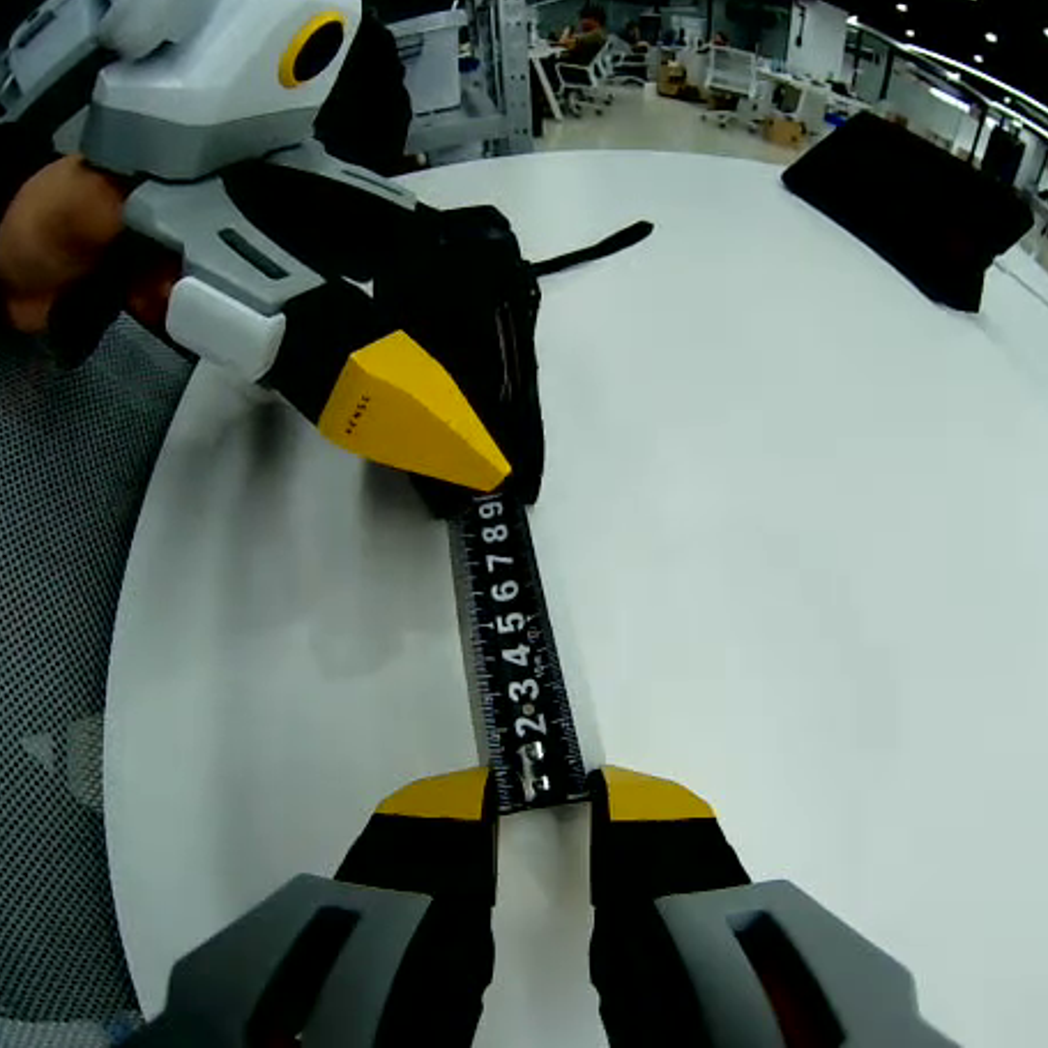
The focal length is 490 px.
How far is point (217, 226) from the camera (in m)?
0.09
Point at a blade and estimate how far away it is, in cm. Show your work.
Pixel: (514, 634)
Edge pixels: (476, 660), (553, 645)
Size in pixels = sqrt((553 - 476)^2 + (660 - 645)^2) = 78 px
True size ≈ 2.0 cm
Distance from the camera = focal length * true size / size in pixels = 490 * 2.0 / 78 = 12.6 cm
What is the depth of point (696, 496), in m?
0.17
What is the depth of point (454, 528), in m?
0.16
